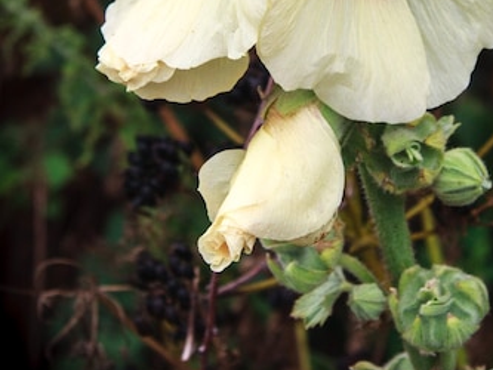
Q1. How far is the flower stalk at (421, 363) from where the picture was taken? (Unit: inches) Format: JSON
A1. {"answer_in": 16.2}

Q2. Distance of the unopened flower bud at (438, 307) from camera < 7in? Format: JSON
A2. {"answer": false}

Q3. What distance separates the unopened flower bud at (438, 307) from the flower stalk at (421, 363)? (Unit: inches) Format: JSON
A3. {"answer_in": 1.1}

Q4. Is point (160, 9) more in the foreground than point (185, 281)? Format: JSON
A4. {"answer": true}

